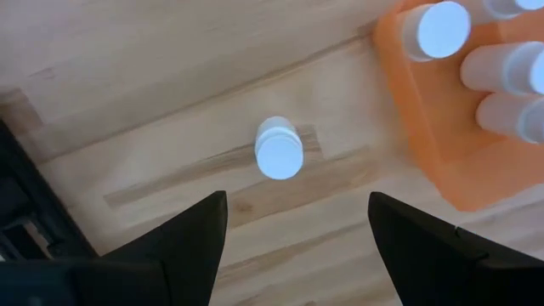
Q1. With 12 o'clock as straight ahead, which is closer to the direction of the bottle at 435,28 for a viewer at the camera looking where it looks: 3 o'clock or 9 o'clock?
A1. 3 o'clock

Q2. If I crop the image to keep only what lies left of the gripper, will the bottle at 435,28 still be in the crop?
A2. no

